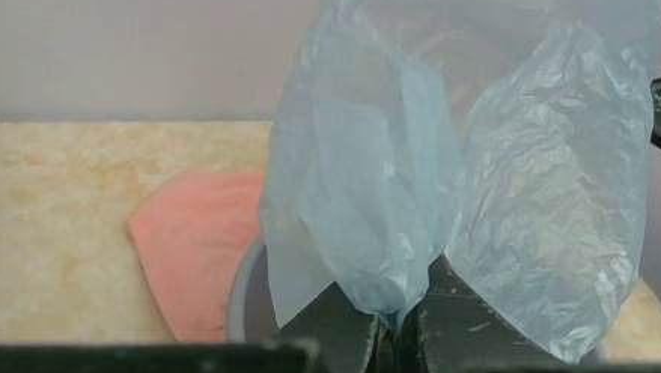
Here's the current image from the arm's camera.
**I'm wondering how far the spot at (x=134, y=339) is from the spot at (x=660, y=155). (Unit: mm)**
approximately 774 mm

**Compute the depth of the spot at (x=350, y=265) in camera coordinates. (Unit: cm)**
approximately 10.3 cm

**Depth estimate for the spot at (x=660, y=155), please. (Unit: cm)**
approximately 94.6 cm

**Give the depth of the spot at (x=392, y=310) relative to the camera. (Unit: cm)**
approximately 9.7 cm

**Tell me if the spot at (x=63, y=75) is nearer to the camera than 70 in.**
yes

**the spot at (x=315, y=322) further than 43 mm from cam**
yes

